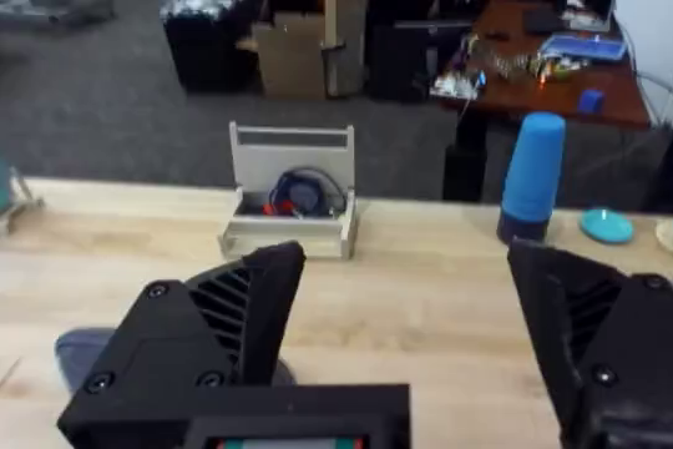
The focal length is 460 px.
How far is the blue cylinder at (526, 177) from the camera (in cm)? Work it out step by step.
Actual size ≈ 6.9 cm
Edge pixels: (507, 174), (557, 183)
Size in the image = √((557 - 507)² + (183 - 174)²) = 51 px
Depth = focal length · actual size / size in the image = 460 · 6.9 / 51 = 62.2 cm
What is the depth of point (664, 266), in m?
0.665
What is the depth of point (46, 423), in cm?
45.8
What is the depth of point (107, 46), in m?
4.228
